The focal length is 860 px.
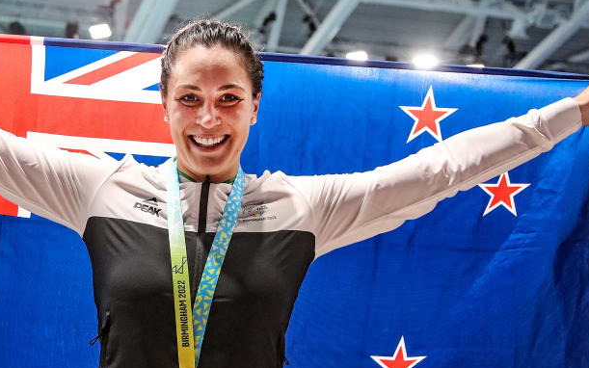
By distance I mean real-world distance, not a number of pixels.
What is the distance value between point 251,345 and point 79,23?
1427cm

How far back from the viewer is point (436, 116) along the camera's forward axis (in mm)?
3491

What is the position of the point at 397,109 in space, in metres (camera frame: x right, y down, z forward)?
(0.40, -0.29, 3.47)

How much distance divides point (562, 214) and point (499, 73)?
0.60m

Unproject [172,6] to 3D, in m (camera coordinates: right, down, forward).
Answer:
(-1.84, -2.66, 12.89)

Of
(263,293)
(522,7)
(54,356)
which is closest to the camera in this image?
(263,293)

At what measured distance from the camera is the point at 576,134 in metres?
3.44

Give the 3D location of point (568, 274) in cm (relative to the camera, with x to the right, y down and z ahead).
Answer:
(104, 35, 336)

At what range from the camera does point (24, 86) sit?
328 cm

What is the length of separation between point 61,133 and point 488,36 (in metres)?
14.6

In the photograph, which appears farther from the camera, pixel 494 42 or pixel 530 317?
pixel 494 42

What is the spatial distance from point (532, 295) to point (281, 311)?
6.30 feet

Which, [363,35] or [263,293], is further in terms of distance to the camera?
[363,35]

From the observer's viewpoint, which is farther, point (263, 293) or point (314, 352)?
point (314, 352)

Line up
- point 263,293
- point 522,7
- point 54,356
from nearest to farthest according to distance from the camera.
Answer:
point 263,293
point 54,356
point 522,7

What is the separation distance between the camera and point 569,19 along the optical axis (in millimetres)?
14635

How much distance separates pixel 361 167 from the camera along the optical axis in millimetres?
3475

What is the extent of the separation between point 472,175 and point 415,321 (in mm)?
1490

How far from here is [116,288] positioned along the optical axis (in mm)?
1609

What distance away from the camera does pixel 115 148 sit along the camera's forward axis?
3304 millimetres

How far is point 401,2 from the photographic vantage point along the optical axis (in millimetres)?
13771

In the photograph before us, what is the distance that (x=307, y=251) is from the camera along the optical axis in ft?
5.89

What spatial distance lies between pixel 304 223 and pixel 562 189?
6.17 feet
